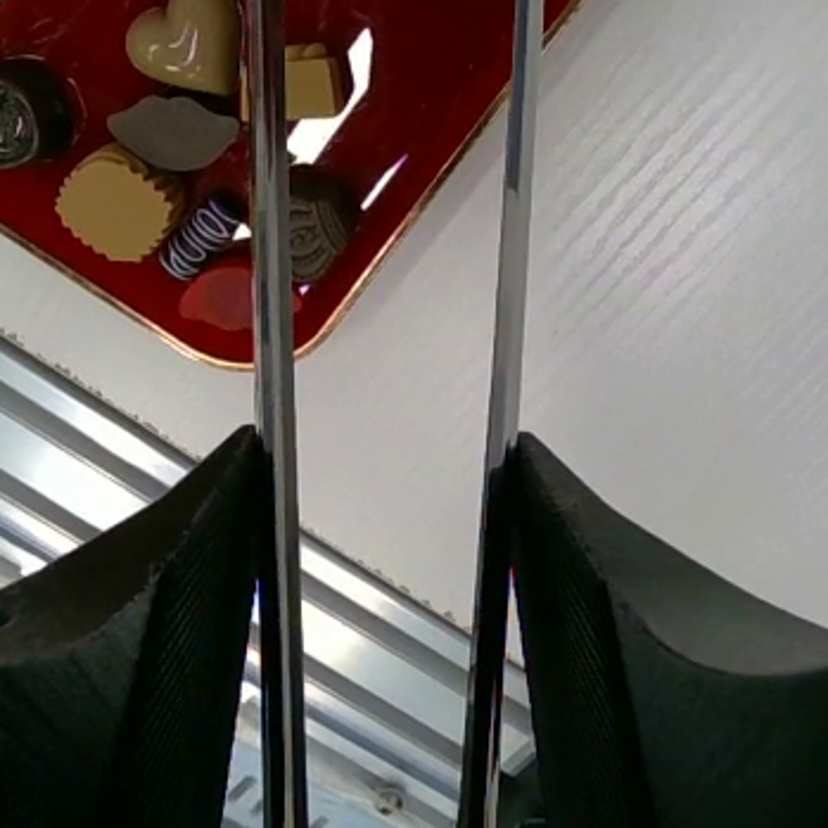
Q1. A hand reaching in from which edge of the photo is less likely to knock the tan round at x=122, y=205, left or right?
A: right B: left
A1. A

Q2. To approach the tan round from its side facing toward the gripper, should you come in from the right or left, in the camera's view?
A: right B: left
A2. A

